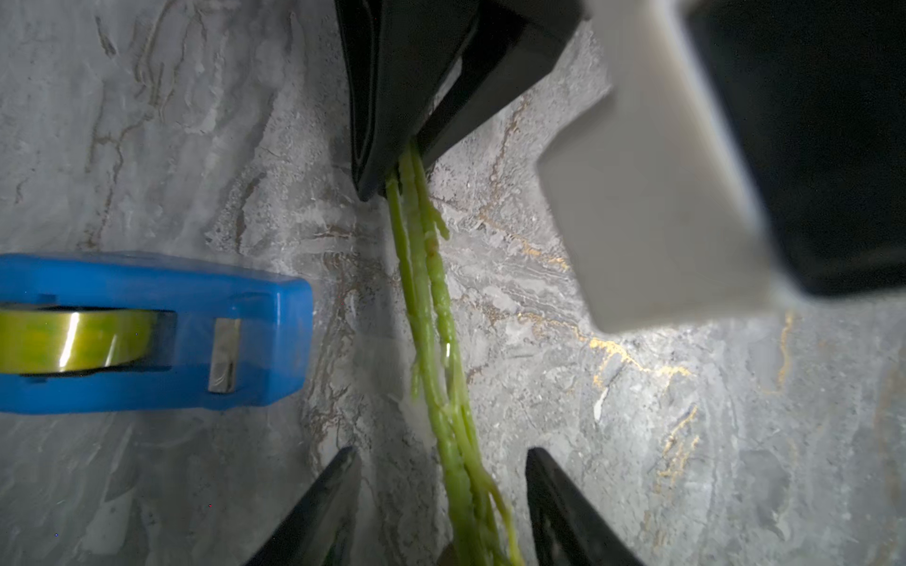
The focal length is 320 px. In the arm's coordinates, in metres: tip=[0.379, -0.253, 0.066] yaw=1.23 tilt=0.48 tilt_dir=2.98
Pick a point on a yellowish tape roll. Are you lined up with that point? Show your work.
Yellowish tape roll: at (80, 348)
Where the gripper would land: (458, 383)
Gap right in the image ≈ -0.118 m
Gap up in the image ≈ 0.026 m
Image right, in the arm's axes = (cos(yaw), sin(yaw)) = (cos(1.23), sin(1.23)) = (0.334, 0.942)
Image up, in the arm's axes = (-sin(yaw), cos(yaw)) = (-0.942, 0.334)
Move = gap right × image right + gap up × image up = -0.118 × (0.334, 0.942) + 0.026 × (-0.942, 0.334) = (-0.064, -0.102) m
Goal = tip + move = (0.379, -0.253) + (-0.064, -0.102) = (0.315, -0.355) m
Length of the move = √((-0.064)² + (-0.102)²) = 0.120 m
Lined up (within 0.02 m)? 0.120 ≥ 0.02, so no
